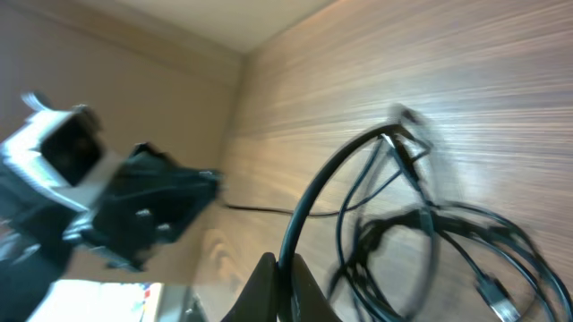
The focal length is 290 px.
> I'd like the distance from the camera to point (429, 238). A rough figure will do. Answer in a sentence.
Point (429, 238) lies at roughly 30cm from the camera.
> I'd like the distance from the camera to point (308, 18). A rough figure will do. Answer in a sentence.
Point (308, 18) lies at roughly 63cm from the camera.
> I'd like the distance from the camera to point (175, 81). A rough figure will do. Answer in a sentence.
Point (175, 81) lies at roughly 87cm from the camera.
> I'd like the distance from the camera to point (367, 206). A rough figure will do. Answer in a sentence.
Point (367, 206) lies at roughly 38cm from the camera.
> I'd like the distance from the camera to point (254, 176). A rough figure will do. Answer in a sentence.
Point (254, 176) lies at roughly 70cm from the camera.
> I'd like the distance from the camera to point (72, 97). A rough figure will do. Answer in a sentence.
Point (72, 97) lies at roughly 75cm from the camera.
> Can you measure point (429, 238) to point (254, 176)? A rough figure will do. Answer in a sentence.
In the real scene, point (429, 238) and point (254, 176) are separated by 46cm, point to point.
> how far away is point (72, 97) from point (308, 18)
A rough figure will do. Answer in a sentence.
The 3D distance between point (308, 18) and point (72, 97) comes to 64cm.
